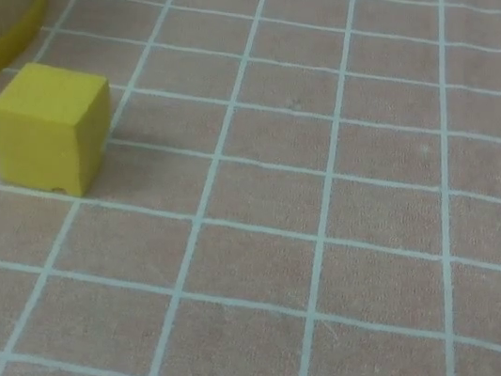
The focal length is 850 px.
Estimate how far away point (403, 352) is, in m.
0.288
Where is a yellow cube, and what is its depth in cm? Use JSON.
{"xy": [53, 103], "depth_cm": 31.8}
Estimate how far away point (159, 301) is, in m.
0.300
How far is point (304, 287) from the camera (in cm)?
30.9
